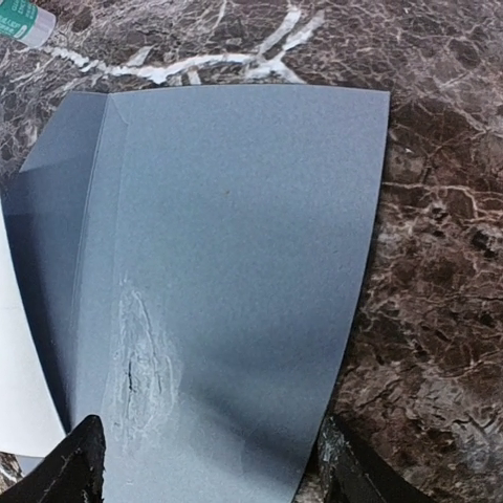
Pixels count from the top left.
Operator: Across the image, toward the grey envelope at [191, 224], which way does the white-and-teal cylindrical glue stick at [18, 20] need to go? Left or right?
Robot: right
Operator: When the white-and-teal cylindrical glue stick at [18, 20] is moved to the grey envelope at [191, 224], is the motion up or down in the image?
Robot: down
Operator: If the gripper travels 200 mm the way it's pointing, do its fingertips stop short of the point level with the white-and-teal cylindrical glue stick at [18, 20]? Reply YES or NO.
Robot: NO
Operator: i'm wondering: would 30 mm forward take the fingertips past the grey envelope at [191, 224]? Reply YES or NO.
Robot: NO
